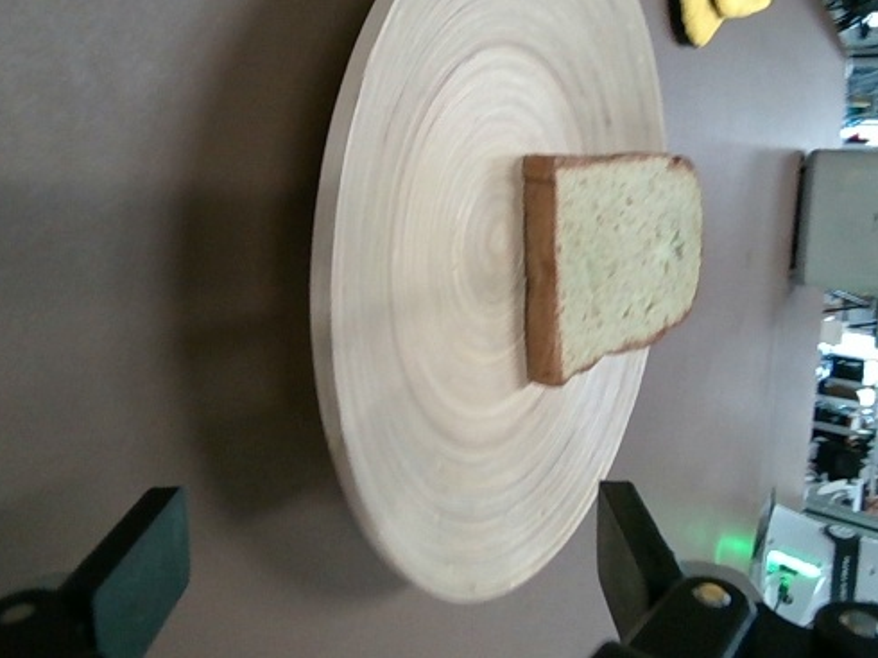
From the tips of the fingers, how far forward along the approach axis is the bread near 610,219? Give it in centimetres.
I'd say 20.9 centimetres.
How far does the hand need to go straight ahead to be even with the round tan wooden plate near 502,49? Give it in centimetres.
15.7 centimetres from the fingertips.
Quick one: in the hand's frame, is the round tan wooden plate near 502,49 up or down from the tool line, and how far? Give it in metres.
It's 0.132 metres up.
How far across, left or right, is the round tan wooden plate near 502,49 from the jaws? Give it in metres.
It's 0.038 metres right.
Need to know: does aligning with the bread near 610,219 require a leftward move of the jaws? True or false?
false
